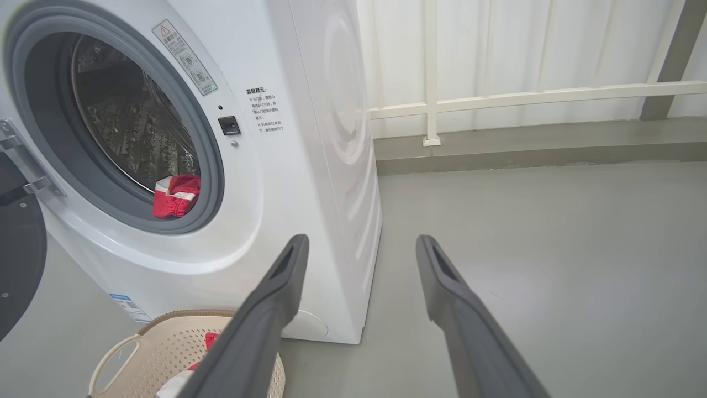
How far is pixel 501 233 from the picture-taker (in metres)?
0.723

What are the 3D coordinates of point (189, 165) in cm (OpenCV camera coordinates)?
(-33.7, -6.9, 55.8)

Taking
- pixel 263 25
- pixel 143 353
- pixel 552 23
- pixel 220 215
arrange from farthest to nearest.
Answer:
pixel 552 23 > pixel 143 353 > pixel 220 215 > pixel 263 25

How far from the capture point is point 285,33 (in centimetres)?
25.8

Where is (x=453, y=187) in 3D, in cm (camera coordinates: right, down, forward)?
(36.1, -4.1, 94.8)

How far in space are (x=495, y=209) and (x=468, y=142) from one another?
34.7cm

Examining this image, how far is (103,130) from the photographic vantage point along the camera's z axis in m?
0.473

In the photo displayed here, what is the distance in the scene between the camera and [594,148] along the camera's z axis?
2.838ft

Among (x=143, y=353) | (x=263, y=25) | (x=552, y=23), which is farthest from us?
(x=552, y=23)

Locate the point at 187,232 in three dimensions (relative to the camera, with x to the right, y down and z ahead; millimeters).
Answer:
(-276, 58, 450)

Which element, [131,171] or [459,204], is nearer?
[131,171]

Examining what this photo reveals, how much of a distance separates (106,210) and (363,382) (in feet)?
1.770

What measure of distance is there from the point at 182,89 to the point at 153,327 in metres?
0.456

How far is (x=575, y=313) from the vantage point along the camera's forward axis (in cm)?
50.4

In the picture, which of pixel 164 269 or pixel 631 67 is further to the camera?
pixel 631 67

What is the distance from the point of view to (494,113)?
1.066 m

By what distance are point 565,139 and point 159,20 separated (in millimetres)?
1172

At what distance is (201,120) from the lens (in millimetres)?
323

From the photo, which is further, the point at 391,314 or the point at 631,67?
the point at 631,67

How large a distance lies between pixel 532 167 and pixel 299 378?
0.981m

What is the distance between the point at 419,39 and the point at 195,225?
0.932 metres

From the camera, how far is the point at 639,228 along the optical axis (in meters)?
0.634

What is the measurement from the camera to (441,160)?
101.5cm
